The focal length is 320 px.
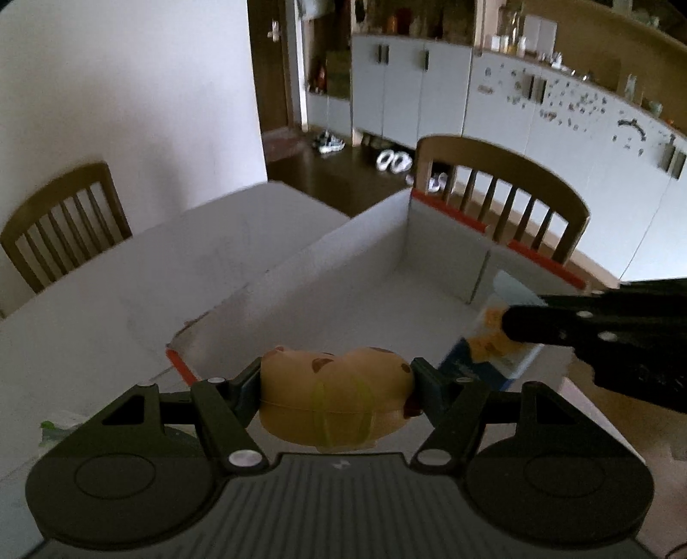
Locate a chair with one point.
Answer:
(524, 170)

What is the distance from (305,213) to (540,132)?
1671 millimetres

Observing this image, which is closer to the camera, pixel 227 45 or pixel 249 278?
pixel 249 278

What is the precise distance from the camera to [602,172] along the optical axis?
119.4 cm

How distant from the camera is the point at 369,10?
188.0 cm

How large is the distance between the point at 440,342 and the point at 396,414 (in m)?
0.222

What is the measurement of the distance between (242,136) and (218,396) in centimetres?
113.5

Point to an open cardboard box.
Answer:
[301,275]

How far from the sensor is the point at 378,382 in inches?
4.42

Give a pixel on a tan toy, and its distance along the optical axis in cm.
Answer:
(335, 400), 10.5 cm

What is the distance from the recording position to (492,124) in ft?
5.453

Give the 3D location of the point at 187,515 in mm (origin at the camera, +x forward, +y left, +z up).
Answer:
(38, 26, -39)

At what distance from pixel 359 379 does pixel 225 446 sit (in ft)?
0.192

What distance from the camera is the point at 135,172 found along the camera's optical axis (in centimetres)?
85.9

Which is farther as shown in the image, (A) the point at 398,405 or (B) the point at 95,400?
(B) the point at 95,400

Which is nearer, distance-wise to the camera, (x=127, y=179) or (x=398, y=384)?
(x=398, y=384)

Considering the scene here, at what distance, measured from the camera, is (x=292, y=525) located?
0.040 m

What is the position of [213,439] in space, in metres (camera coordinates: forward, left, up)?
(0.064, 0.031, -0.036)

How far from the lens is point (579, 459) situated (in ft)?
0.152

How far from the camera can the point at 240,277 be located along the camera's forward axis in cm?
40.8

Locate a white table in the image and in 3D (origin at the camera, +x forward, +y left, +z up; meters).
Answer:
(107,309), at (0.365, 0.339, -0.038)
